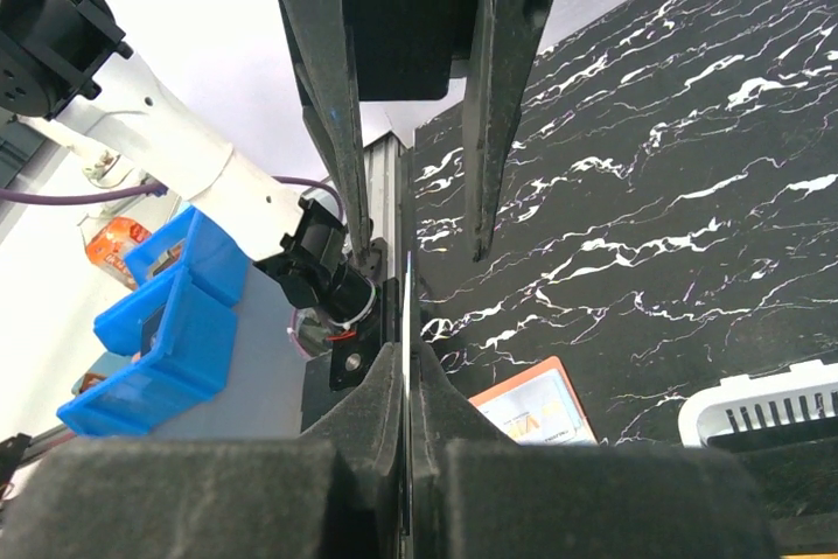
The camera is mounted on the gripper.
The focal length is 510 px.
**Along the gripper's pointing direction, how far is the fingertip plane from the orange-gold card? Use cm. Just the number.**
9.6

**Should the TCP slide left or right to align with the orange-gold card?**
right

**Relative to the TCP, is the white basket @ column 816, row 391 off to the right? Yes or no?**
Yes

**Determine the axial distance between the fingertips and the white basket @ column 816, row 391. Use cm. Just the number.**
4.7

